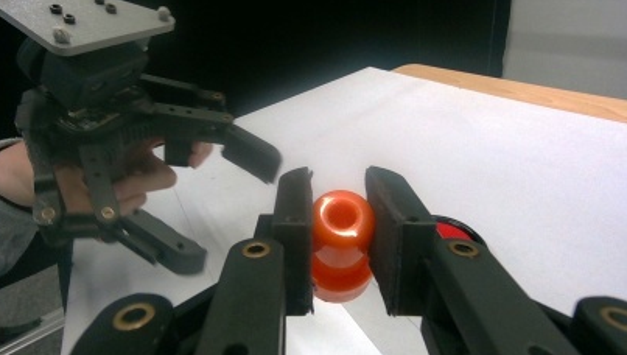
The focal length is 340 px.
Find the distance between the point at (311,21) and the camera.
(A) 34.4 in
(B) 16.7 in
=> A
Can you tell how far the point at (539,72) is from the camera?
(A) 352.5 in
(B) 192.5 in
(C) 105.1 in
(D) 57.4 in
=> D
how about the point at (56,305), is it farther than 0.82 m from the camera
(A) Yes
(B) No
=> A
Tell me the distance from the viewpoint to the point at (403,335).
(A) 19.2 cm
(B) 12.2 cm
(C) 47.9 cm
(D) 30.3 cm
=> A
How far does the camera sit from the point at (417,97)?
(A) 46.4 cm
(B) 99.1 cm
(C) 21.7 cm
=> A
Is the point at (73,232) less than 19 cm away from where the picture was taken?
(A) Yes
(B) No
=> A
